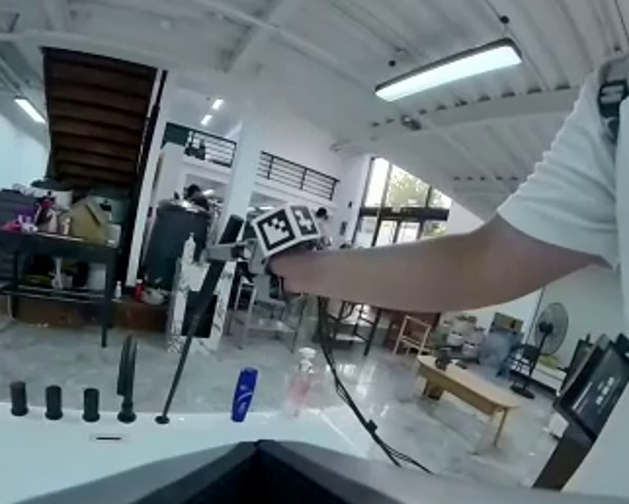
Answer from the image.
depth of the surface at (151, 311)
Looks like 2575 millimetres.

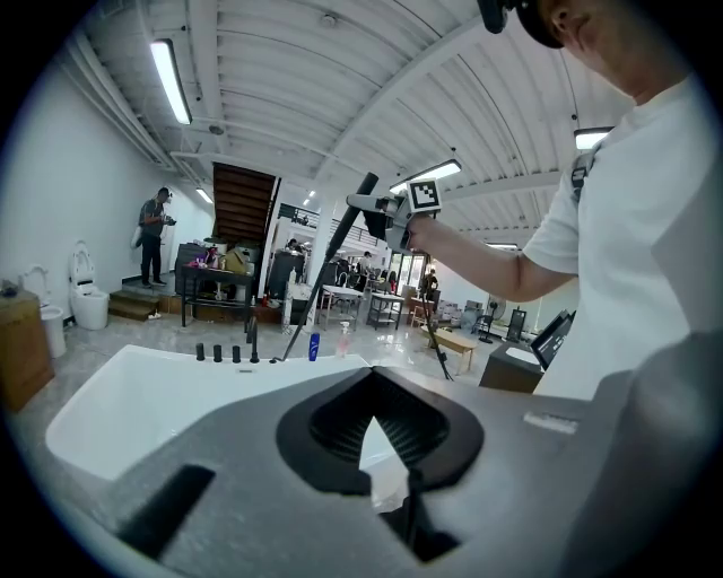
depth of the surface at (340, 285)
Looks like 3881 millimetres.

